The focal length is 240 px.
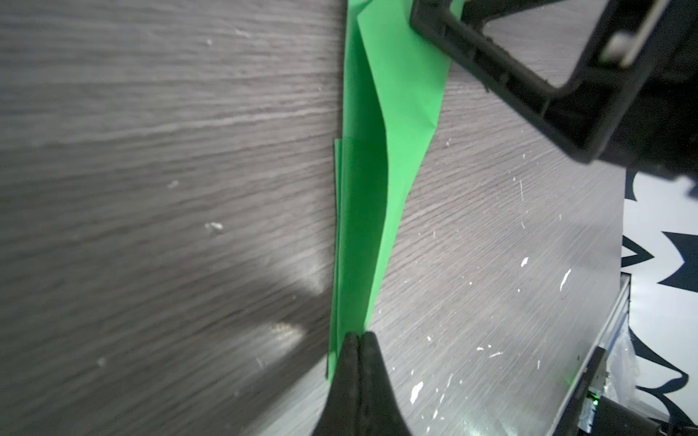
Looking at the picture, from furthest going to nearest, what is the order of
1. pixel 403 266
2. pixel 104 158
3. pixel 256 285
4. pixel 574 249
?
pixel 574 249 > pixel 403 266 > pixel 256 285 > pixel 104 158

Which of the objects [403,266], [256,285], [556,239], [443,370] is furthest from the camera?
[556,239]

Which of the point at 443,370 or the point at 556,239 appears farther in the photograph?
the point at 556,239

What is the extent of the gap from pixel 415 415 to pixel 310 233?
0.119 m

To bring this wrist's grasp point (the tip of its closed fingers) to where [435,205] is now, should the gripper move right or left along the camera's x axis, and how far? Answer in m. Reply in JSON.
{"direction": "right", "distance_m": 0.042}

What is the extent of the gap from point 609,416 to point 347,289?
0.411 meters

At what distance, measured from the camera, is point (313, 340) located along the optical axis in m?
0.096

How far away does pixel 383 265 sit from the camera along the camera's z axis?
0.108 m

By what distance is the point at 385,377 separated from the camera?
70mm

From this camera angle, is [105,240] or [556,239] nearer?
[105,240]

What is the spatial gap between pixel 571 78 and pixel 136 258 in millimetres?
125

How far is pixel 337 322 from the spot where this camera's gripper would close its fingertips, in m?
0.012

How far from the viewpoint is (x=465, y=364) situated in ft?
0.526

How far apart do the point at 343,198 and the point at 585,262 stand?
0.367 metres

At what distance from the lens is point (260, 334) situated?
3.31 inches

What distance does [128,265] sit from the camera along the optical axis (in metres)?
0.063

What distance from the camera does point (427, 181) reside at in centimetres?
12.5

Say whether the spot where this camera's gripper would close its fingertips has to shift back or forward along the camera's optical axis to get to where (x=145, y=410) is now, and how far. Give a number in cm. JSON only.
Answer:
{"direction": "back", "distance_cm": 2.7}

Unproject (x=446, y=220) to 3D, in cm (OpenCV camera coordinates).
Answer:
(5.0, 0.6, 13.6)

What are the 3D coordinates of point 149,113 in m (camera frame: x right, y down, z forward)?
(-0.054, -0.023, 0.063)

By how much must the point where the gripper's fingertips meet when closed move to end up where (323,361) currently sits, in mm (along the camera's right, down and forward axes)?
(-13, 8, 5)

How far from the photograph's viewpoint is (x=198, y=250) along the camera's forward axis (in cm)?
7.2

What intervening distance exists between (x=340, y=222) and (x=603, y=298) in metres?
0.499

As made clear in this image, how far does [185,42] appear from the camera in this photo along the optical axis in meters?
0.066

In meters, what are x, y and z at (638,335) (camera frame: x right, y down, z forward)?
(0.586, 0.249, 0.507)

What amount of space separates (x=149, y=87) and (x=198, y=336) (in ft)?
0.218

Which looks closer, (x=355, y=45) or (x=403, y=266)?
(x=355, y=45)
